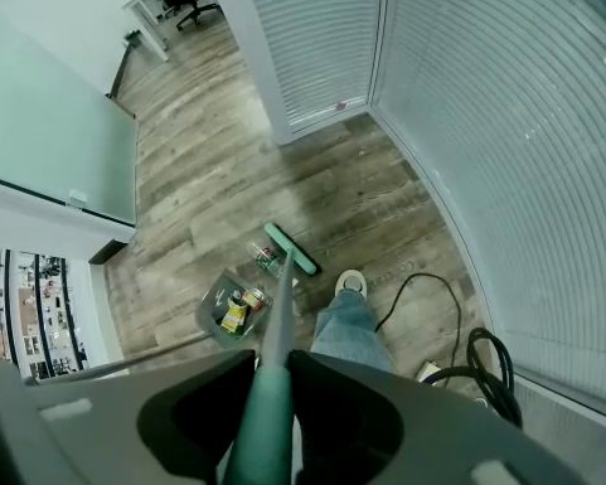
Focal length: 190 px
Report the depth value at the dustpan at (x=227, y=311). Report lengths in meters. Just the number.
0.674
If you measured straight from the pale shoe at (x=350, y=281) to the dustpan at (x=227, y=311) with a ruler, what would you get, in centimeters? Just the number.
48.3
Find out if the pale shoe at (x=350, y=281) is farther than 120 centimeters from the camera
no
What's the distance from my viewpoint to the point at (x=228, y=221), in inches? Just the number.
29.8
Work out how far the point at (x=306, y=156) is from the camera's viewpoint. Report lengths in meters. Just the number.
0.791
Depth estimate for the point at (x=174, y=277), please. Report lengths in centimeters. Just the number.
72.6
